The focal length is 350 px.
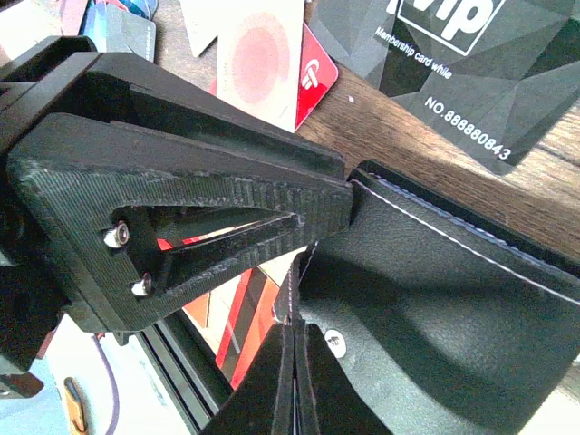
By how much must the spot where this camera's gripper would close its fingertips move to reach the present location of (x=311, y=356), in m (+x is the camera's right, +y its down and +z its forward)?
(0.003, -0.005, -0.022)

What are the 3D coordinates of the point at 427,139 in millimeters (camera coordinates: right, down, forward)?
(41, -23, 104)

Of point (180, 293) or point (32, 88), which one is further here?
point (180, 293)

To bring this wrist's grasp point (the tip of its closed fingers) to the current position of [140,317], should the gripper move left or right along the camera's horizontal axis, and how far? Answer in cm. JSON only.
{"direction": "left", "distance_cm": 4.6}

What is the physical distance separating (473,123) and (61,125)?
0.329 ft

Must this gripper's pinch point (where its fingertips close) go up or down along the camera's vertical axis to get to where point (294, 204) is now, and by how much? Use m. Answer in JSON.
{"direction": "up", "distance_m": 0.038}

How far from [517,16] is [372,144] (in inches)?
1.94

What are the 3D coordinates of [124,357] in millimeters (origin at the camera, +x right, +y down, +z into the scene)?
(-161, 138, 345)

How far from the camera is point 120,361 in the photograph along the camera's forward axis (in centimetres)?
35.9

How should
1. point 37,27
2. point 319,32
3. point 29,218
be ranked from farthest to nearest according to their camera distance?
point 37,27 > point 319,32 > point 29,218

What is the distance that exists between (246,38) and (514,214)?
12.4 centimetres

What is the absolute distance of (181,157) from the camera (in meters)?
0.08

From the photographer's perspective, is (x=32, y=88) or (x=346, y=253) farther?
(x=346, y=253)

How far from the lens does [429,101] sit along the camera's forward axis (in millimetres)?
101

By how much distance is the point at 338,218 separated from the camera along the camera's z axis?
10.4 cm

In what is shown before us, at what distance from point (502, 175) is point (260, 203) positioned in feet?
0.21

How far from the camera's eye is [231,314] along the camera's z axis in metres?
0.20

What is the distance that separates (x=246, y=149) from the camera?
0.352 ft

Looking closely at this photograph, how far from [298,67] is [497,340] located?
10.9 centimetres

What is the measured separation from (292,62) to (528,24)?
3.03 inches

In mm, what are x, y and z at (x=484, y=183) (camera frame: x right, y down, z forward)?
(53, -9, 95)

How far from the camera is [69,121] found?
77mm

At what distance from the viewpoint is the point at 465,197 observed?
9.8 centimetres

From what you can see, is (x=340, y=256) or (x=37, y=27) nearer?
(x=340, y=256)

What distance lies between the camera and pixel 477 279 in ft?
0.28

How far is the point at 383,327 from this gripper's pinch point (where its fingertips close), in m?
0.03

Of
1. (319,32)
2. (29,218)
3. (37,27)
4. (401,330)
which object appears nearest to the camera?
(29,218)
